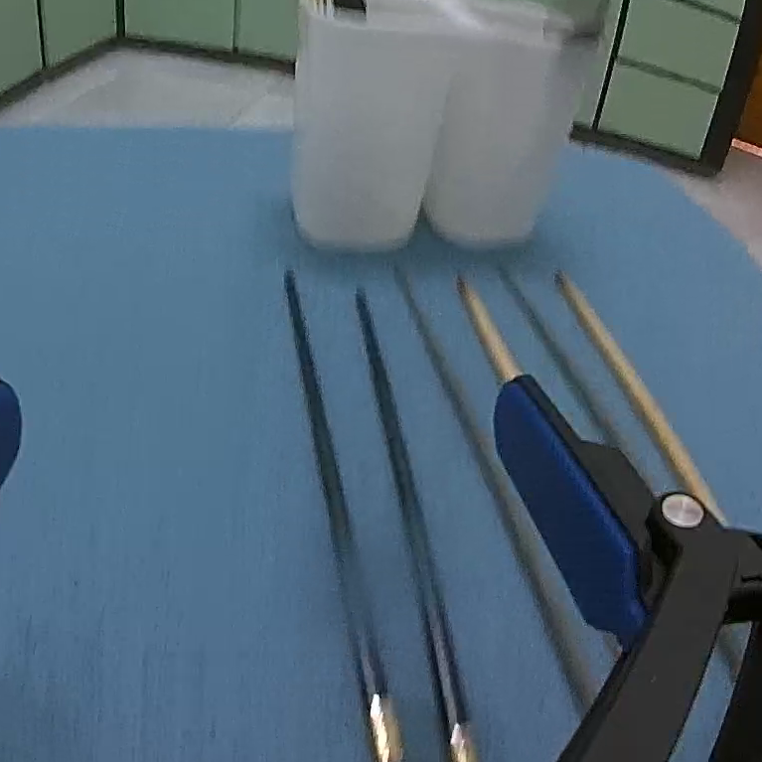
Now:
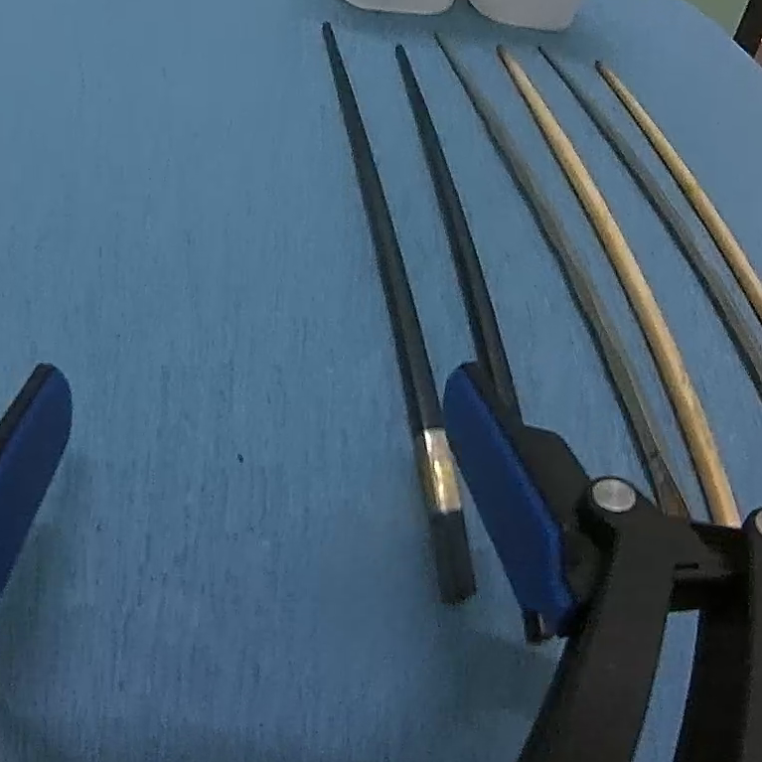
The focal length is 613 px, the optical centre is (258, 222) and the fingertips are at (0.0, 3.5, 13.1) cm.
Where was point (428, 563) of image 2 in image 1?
out of view
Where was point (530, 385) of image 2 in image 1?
[472, 647]
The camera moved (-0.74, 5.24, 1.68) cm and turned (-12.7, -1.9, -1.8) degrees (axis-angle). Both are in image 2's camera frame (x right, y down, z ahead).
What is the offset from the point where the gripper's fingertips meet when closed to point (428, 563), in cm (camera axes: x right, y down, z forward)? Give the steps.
Match in image 1: out of view, so can't triangulate
Depth ≈ 11.7 cm
Right of the camera ≈ 3.8 cm
Down from the camera ≈ 7.6 cm
Offset = (right, down, depth) − fingertips = (3.8, 7.6, 11.7) − (0.0, 3.5, 13.1) = (3.8, 4.1, -1.4) cm
Would the fingertips close on that exact spot? no
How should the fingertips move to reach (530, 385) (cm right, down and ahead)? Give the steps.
Match in image 1: (472, 647)
Lens distortion: too large to triangulate
Depth ≈ 15.1 cm
Right of the camera ≈ 7.4 cm
Down from the camera ≈ 4.5 cm
Offset = (right, down, depth) − fingertips = (7.4, 4.5, 15.1) − (0.0, 3.5, 13.1) = (7.4, 1.0, 2.0) cm
Would the fingertips close on that exact spot? no
